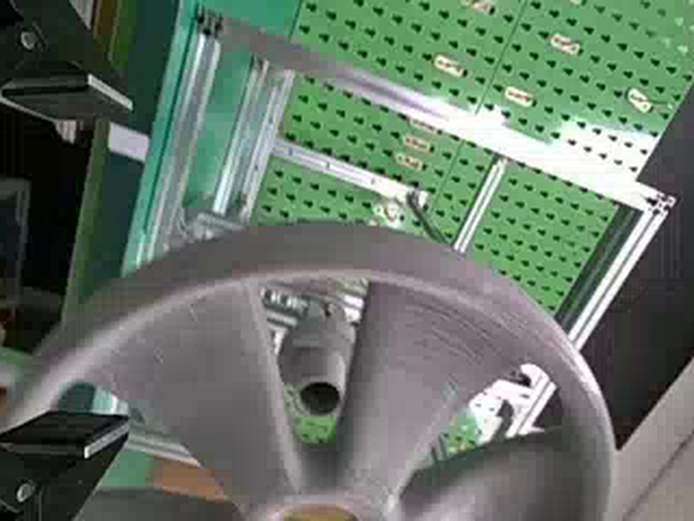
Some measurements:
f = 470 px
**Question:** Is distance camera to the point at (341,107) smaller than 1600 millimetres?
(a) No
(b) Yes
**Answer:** b

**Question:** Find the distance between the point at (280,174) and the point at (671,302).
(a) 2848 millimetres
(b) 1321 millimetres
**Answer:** b

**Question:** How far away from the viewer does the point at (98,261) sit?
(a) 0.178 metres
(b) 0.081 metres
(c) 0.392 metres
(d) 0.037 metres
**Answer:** c

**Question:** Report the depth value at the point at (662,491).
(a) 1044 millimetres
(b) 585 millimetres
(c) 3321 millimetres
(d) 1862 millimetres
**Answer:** d

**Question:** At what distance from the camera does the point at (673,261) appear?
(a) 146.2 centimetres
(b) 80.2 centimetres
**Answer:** a

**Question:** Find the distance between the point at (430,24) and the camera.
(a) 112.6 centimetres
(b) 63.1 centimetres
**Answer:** a

